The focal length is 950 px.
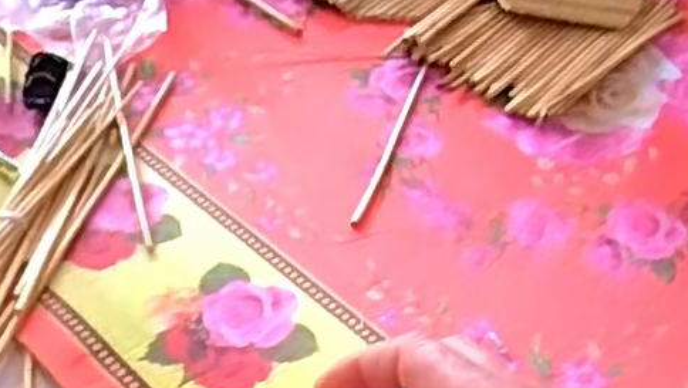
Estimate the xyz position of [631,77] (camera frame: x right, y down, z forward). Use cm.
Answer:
(42.5, -17.2, 138.1)

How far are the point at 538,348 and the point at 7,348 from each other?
553 mm

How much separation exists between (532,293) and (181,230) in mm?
410

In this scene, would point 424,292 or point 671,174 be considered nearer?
point 424,292

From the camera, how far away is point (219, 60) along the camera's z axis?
139.6 centimetres

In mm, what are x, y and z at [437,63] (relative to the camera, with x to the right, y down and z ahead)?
(136, -189, 1373)

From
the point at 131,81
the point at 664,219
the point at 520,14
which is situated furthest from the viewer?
the point at 520,14

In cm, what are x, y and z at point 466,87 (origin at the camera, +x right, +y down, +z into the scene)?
(17.7, -15.3, 135.9)

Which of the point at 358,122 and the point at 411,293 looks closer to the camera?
the point at 411,293

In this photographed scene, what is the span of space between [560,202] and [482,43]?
0.33 m

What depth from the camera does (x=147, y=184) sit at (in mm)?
1160

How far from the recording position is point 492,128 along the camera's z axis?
1.29m

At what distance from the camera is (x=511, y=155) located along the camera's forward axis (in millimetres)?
1258

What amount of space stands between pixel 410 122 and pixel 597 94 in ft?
0.96

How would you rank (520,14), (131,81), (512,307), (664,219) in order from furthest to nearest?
(520,14) → (131,81) → (664,219) → (512,307)

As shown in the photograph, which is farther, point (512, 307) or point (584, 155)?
point (584, 155)

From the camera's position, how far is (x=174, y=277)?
3.446ft

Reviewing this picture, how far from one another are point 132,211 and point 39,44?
330mm

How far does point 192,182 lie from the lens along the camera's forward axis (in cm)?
117.4

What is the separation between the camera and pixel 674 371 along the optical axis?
3.296ft

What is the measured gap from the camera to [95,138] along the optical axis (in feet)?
3.92

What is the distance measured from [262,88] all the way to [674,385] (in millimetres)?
678

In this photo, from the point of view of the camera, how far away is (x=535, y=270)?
1.10m
